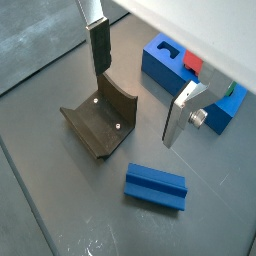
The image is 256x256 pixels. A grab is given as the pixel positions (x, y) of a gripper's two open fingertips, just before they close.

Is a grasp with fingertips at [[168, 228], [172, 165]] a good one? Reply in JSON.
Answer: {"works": true}

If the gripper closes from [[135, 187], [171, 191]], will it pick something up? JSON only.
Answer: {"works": false, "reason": "too_narrow"}

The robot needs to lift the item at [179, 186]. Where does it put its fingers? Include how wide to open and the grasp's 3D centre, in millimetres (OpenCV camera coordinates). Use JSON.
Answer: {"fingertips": [[150, 214], [155, 167]], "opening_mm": 65, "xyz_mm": [50, 83, 278]}

